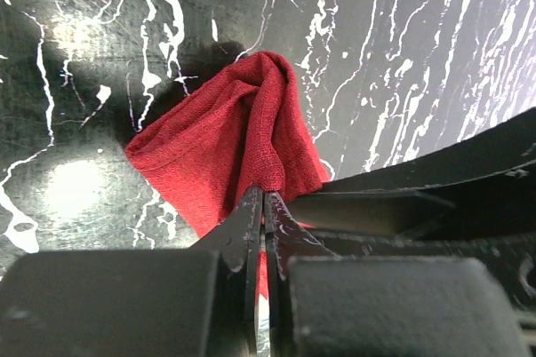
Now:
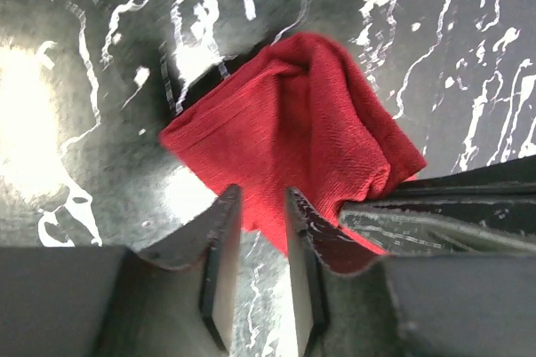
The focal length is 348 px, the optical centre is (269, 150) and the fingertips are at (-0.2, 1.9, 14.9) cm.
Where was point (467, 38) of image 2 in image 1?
[378, 66]
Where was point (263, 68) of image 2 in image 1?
[225, 88]
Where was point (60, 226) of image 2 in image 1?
out of view
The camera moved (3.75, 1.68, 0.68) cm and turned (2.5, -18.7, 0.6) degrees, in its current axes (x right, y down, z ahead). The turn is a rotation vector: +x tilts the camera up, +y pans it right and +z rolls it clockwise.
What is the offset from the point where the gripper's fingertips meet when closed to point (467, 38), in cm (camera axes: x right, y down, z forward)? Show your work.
In image 1: (378, 66)
Lens distortion: small
Without the rotation = (378, 66) rotated by (-2.5, 18.7, -0.6) degrees = (519, 67)
Shift in x = 519 - 467 = 52 px
Pixels from centre = 519 - 269 = 250 px
Depth = (focal length × move right - pixels from centre × move ahead) / shift = (348 × 3.75 - 250 × 0.68) / 52 = (1305 - 170) / 52 = 1135 / 52 = 21.8 cm
Right of the camera ≈ 12.6 cm
Down from the camera ≈ -7.1 cm
Offset = (right, down, depth) - fingertips = (12.6, -7.1, 21.8) - (-0.2, 1.9, 14.9) = (12.8, -9.0, 6.9) cm
If I closed now, would that point be between the fingertips? no
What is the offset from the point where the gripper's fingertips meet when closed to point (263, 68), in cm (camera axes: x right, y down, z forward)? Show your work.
In image 1: (225, 88)
Lens distortion: small
Without the rotation = (225, 88) rotated by (-2.5, 18.7, -0.6) degrees = (339, 103)
Shift in x = 339 - 263 = 76 px
Pixels from centre = 339 - 269 = 70 px
Depth = (focal length × move right - pixels from centre × move ahead) / shift = (348 × 3.75 - 70 × 0.68) / 76 = (1305 - 47.6) / 76 = 1257.4 / 76 = 16.5 cm
Right of the camera = (x - centre x) × depth / focal length = (263 - 269) × 16.5 / 348 = -0.3 cm
Down from the camera = (y - centre y) × depth / focal length = (68 - 150) × 16.5 / 348 = -3.9 cm
Offset = (right, down, depth) - fingertips = (-0.3, -3.9, 16.5) - (-0.2, 1.9, 14.9) = (-0.1, -5.8, 1.6) cm
If I closed now, would that point be between the fingertips? no
